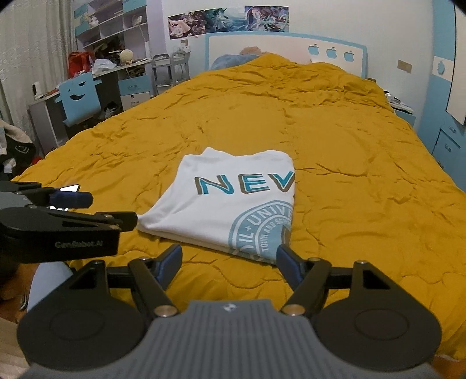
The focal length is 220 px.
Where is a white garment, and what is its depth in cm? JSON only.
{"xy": [227, 203], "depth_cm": 36.2}
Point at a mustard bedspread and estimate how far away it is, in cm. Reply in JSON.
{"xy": [372, 196], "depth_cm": 39.9}
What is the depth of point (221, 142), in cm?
64.1
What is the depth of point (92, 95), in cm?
159.5
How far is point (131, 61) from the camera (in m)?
1.693
